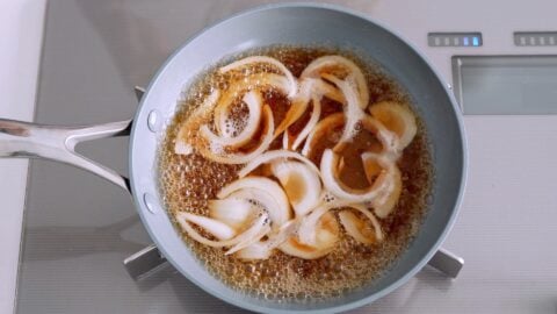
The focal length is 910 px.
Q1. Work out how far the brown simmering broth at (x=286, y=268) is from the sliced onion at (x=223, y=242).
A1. 5.2 cm

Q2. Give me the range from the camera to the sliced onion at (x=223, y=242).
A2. 69.6 cm

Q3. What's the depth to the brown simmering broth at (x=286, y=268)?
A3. 69.2 cm

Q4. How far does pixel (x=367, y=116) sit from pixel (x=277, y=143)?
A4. 7.5 cm

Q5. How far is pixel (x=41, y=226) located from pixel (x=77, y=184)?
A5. 4.5 cm

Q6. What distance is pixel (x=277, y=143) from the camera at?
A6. 72.6 cm

